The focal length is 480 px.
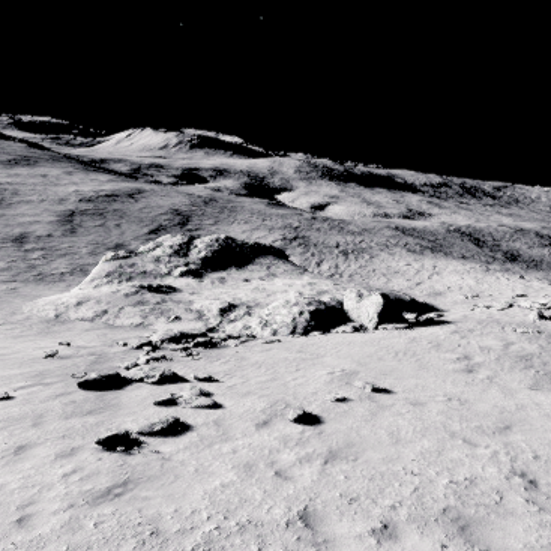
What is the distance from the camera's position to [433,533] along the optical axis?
291 inches

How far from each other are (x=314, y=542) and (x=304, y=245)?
65784 millimetres

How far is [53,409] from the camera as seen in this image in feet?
39.5

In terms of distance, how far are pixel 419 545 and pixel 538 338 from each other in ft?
51.9

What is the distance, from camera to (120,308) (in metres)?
28.9

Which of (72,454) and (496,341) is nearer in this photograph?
(72,454)

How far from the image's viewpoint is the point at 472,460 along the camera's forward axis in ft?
31.9

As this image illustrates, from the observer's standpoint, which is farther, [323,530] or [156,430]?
[156,430]

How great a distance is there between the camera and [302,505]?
788 cm

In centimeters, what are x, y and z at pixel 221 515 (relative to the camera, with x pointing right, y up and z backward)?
(-84, -350, -748)

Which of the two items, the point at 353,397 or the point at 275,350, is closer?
the point at 353,397

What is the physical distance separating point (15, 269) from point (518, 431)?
143 feet

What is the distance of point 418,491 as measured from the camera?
27.9ft

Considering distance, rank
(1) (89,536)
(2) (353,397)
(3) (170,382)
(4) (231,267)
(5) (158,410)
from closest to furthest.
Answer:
(1) (89,536) < (5) (158,410) < (2) (353,397) < (3) (170,382) < (4) (231,267)

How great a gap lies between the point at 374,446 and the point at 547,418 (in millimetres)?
4659

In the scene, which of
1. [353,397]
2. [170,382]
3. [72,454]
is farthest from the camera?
[170,382]

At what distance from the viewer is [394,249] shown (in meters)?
75.1

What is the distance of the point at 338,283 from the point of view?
1580 inches

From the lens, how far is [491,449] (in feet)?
33.6

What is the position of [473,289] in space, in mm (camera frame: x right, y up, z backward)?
(18766, -1014, -48913)

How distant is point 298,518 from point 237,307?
23.0 m

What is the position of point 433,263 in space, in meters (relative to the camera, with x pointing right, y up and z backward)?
(20.34, 1.92, -65.82)

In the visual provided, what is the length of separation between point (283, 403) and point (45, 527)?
664 centimetres
